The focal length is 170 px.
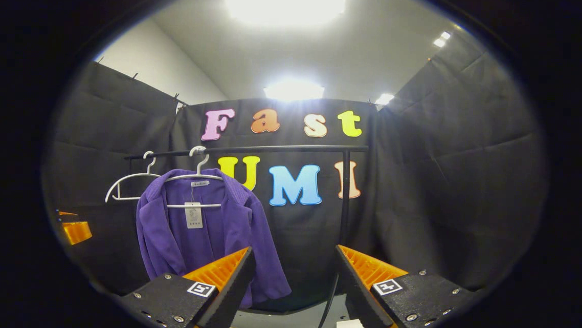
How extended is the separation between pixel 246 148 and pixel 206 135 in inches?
39.92

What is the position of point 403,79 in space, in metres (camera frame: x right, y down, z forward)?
(2.012, -1.780, 2.075)

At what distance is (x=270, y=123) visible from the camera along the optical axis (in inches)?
48.78

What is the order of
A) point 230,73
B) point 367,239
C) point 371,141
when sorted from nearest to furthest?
point 367,239, point 371,141, point 230,73

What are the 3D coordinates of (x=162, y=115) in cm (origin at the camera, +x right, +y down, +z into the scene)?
(-118.2, -53.4, 110.5)

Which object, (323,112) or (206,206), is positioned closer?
(206,206)

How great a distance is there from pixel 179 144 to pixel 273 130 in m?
0.821

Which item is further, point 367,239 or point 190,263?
point 367,239

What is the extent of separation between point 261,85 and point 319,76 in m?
1.093

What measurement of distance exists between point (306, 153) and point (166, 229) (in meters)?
1.003

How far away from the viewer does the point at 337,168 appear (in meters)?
1.118

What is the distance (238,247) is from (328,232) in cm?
76.0

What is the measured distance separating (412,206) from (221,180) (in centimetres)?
93.3

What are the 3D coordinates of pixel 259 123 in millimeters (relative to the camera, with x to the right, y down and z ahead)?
(-251, -360, 1240)

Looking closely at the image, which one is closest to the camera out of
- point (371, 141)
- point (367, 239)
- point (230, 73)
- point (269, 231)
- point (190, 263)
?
point (190, 263)

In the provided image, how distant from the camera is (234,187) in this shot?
0.439m

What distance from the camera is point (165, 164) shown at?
1109mm

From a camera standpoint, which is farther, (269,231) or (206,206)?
(269,231)

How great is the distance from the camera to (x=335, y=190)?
42.33 inches

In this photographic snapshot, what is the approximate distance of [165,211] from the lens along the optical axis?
32.9 centimetres

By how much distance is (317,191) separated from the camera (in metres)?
1.077

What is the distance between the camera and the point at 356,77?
2354mm

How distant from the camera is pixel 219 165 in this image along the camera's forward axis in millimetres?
1152
